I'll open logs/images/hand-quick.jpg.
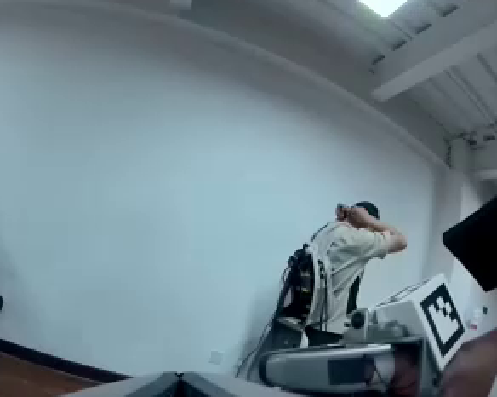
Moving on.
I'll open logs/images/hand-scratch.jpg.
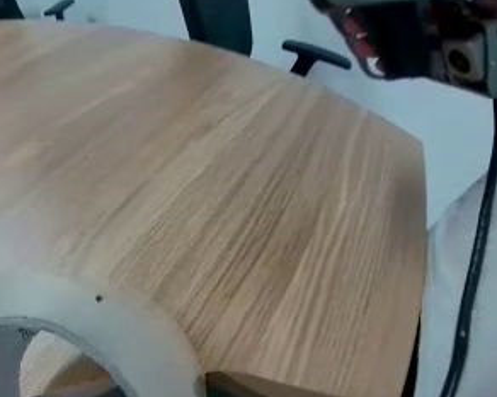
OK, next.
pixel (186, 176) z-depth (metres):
0.22
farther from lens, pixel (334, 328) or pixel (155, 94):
pixel (155, 94)
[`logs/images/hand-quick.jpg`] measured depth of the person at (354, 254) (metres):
1.39
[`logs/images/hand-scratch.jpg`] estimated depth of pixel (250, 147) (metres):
0.26
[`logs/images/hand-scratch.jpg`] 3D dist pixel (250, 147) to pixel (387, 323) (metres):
0.19
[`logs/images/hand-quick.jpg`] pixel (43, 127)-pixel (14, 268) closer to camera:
pixel (14, 268)
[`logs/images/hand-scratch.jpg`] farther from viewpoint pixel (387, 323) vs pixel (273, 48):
pixel (273, 48)
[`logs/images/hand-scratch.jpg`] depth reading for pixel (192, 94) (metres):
0.30
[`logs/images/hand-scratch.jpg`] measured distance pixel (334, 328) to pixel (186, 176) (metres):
0.16
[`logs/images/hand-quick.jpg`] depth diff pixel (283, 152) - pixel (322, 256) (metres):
0.62
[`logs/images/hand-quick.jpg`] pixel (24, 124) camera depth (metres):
1.28
